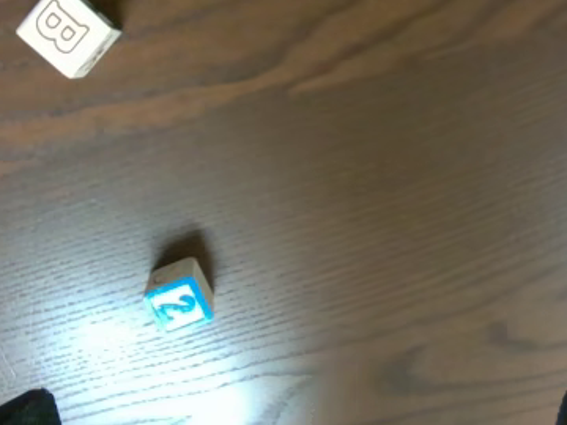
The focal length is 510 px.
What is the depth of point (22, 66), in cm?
25.6
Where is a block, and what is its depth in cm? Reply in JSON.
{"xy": [70, 32], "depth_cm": 22.8}
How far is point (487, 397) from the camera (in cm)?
36.9
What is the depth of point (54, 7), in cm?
22.4
